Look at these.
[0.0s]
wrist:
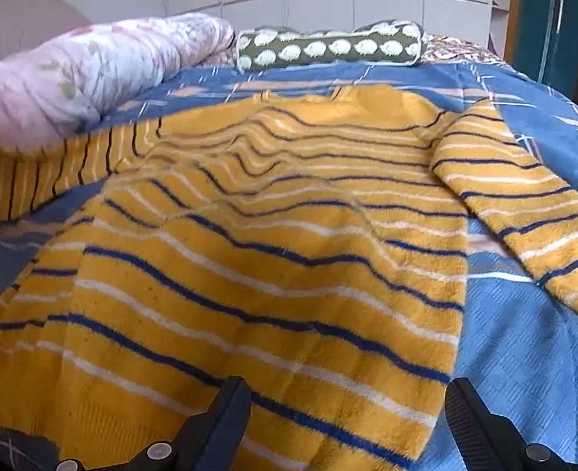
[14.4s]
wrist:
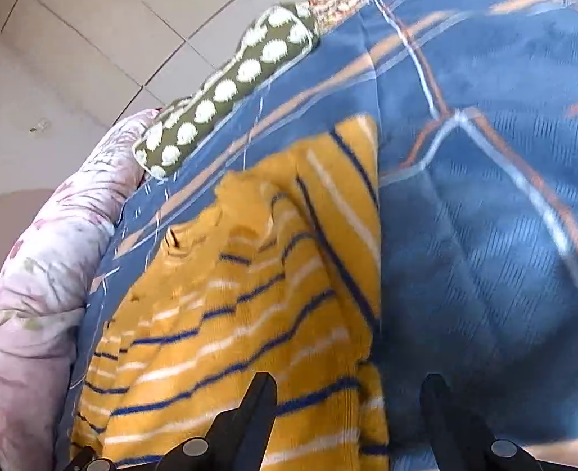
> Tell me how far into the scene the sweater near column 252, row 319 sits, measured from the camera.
Approximately 0.185m.
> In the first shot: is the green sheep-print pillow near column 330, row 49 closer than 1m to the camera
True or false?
True.
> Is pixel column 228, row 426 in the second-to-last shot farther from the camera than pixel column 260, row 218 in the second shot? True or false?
False.
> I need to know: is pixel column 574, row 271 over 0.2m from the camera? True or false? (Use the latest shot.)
False.
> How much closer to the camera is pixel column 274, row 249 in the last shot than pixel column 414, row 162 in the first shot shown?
0.068m.
